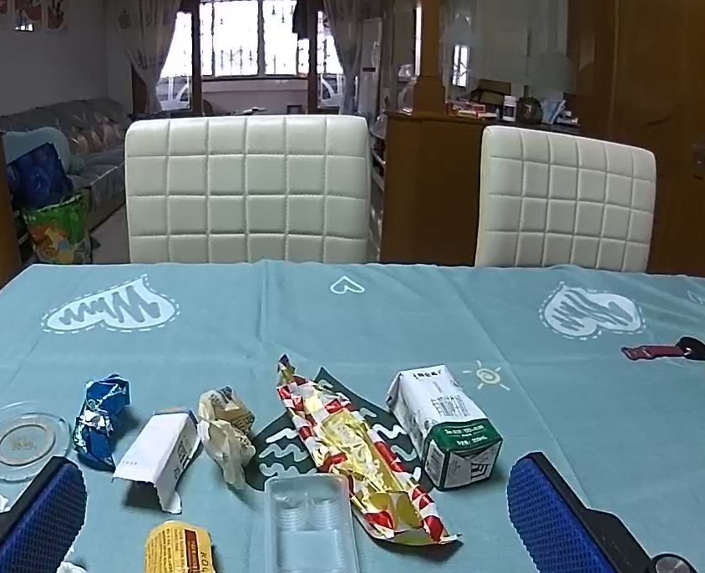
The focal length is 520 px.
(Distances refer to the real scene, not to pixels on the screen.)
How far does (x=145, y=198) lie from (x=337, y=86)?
190.60 inches

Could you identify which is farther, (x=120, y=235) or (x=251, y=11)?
(x=251, y=11)

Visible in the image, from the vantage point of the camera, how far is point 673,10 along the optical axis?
1383mm

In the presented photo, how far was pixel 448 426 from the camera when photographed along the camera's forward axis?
1.148 feet

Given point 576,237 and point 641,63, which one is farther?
point 641,63

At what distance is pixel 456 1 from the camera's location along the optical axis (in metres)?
2.336

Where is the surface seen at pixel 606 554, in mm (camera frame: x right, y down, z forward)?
(46, 46, 74)

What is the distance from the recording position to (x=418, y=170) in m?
2.001

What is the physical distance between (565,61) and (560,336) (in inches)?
82.65

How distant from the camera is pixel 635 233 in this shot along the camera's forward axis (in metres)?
0.918

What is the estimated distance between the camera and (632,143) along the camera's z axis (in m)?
1.790

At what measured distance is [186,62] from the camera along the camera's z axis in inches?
191.63

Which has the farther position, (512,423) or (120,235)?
(120,235)

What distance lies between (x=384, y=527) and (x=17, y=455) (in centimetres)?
28.6

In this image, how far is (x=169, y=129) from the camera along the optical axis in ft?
2.477

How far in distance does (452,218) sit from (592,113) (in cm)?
82.8

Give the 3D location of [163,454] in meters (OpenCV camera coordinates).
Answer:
(-0.126, 0.112, 0.316)

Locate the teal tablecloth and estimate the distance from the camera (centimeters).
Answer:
(465, 305), 62.9 centimeters
